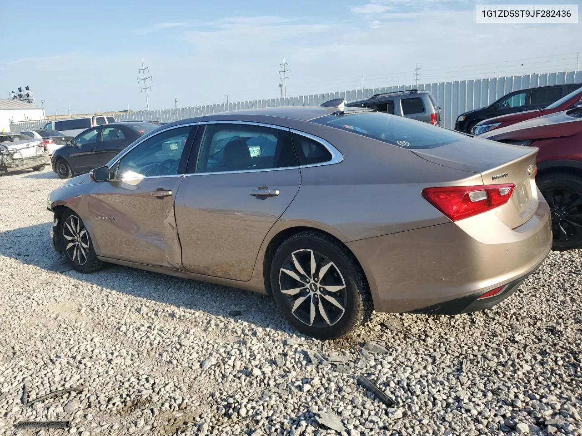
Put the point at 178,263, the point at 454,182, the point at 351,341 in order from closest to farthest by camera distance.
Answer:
the point at 454,182 < the point at 351,341 < the point at 178,263

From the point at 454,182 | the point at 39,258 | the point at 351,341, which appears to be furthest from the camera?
the point at 39,258

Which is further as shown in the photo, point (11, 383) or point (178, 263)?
point (178, 263)

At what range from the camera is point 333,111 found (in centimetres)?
391

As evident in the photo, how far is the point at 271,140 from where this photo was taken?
3.62 meters

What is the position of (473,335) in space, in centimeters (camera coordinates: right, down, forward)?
(126, 81, 334)

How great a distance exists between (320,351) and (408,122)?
197 cm

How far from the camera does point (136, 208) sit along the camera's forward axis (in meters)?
4.40

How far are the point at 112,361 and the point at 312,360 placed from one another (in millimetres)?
1391

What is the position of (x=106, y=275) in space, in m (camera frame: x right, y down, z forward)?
(-1.98, 0.62, 5.19)

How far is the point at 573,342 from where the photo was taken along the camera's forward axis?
313cm

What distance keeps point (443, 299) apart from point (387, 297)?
13.5 inches

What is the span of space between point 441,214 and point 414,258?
0.32 m

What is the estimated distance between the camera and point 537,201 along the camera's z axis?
11.5ft

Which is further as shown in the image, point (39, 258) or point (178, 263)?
point (39, 258)

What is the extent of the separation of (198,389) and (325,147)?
1.77m

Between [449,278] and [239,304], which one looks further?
[239,304]

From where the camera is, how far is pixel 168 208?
4.12 meters

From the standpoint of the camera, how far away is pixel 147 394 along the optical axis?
115 inches

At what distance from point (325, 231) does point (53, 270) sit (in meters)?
3.75

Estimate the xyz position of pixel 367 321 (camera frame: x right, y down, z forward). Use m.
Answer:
(0.54, 0.73, 3.42)

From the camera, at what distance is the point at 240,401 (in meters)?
2.79

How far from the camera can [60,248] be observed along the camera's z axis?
18.3ft
